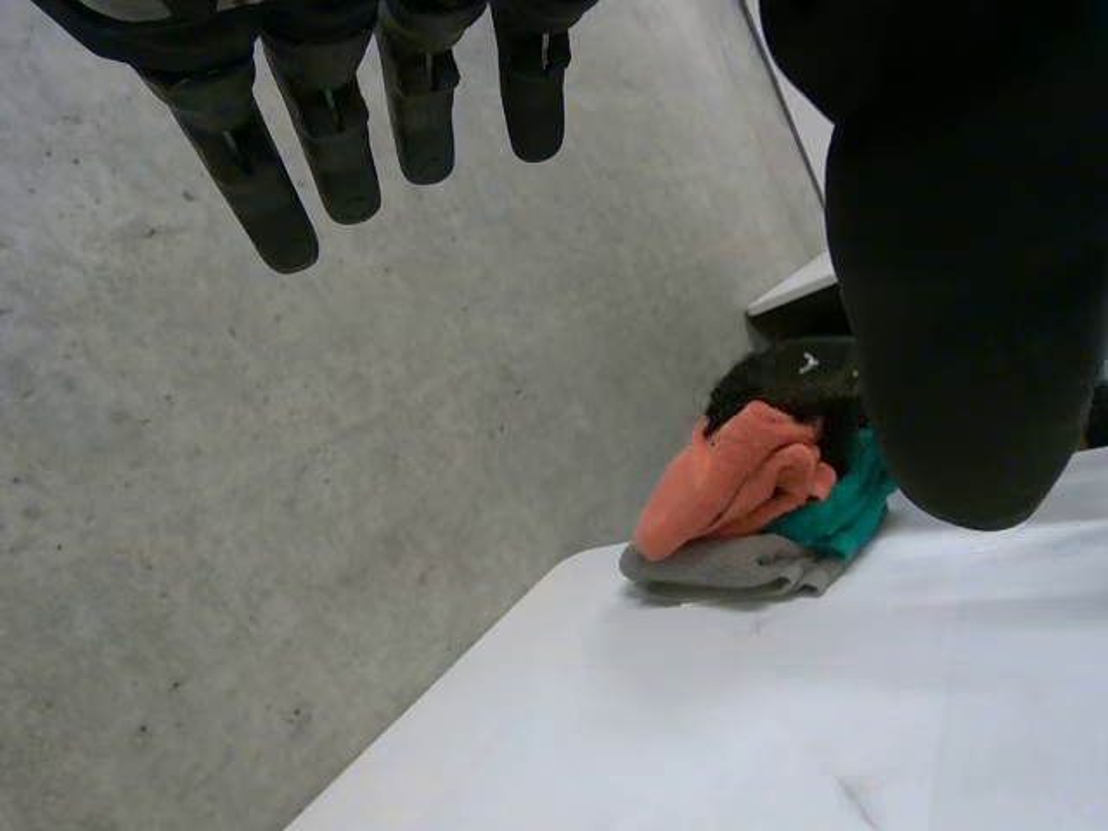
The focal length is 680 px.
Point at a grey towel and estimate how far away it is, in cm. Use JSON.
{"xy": [764, 566], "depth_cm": 57.4}
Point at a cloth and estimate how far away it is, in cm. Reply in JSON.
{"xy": [740, 476], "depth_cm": 56.8}
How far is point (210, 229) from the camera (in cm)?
72.0
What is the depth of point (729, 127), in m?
2.00
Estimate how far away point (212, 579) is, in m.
0.63
